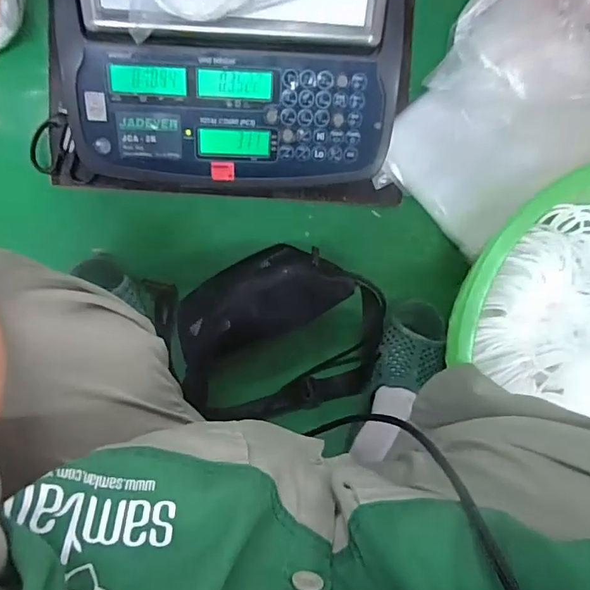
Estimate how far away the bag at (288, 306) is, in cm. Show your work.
Edge pixels: (176, 332), (384, 332)
Real span ≈ 25.1 cm
Span in pixels = 384 − 176 = 208 px
Focal length ≈ 490 px
Depth = focal length × real span ÷ span in pixels = 490 × 25.1 ÷ 208 = 59.1 cm
